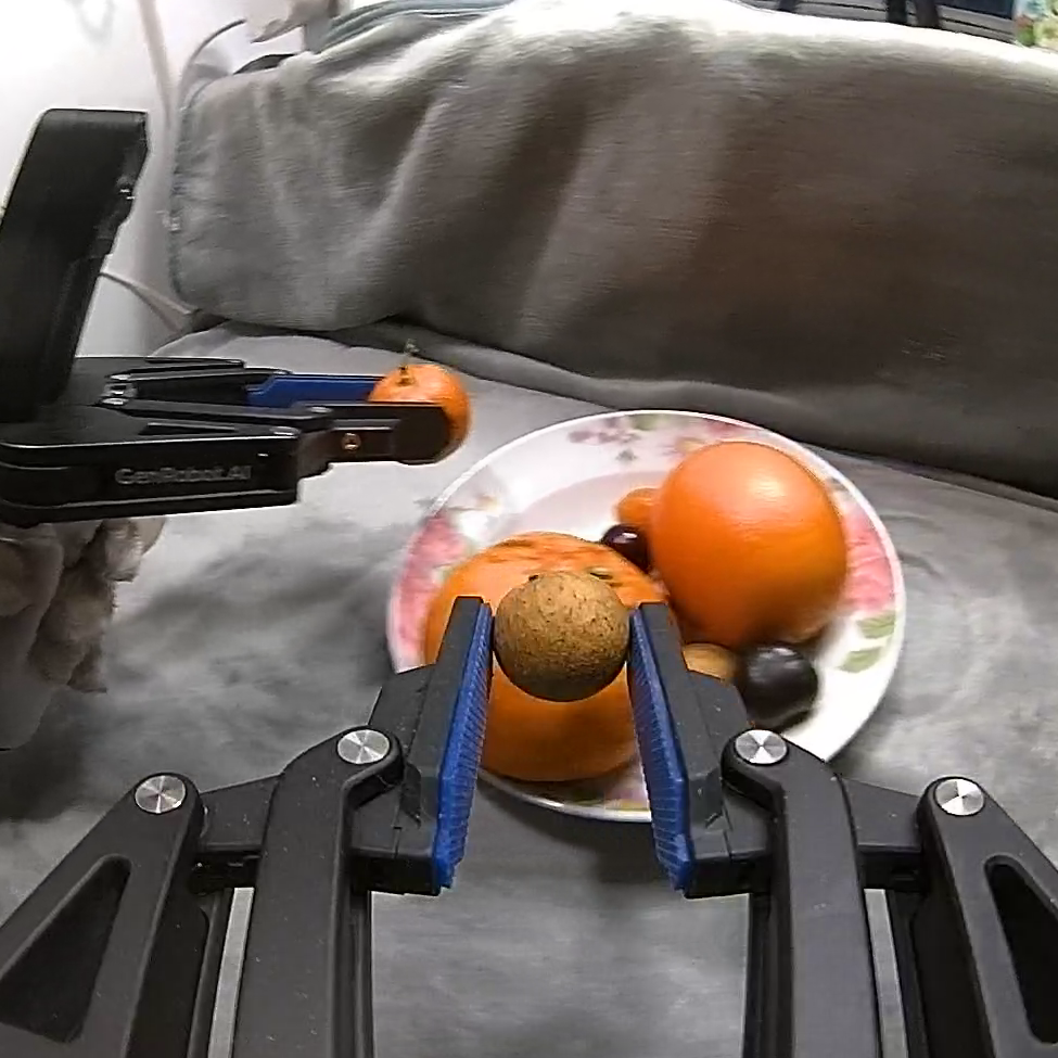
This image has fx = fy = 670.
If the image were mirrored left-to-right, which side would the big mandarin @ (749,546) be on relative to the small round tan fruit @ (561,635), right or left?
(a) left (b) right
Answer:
a
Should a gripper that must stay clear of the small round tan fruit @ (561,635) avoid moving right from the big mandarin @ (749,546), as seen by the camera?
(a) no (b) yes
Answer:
a
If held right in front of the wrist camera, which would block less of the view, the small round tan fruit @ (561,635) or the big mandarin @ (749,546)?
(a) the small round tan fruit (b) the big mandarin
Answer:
a
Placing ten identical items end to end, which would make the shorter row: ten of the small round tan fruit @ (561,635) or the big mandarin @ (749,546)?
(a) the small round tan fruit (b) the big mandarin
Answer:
a
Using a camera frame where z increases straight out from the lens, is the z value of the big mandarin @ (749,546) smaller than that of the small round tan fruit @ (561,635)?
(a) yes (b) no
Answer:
b
